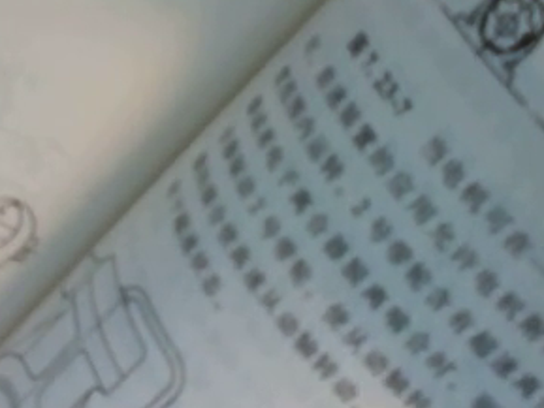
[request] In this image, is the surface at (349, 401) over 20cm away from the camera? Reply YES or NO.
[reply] NO
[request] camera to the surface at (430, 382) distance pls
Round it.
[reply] 13cm
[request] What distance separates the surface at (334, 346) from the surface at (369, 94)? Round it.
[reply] 3cm
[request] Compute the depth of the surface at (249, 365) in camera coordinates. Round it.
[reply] 14cm
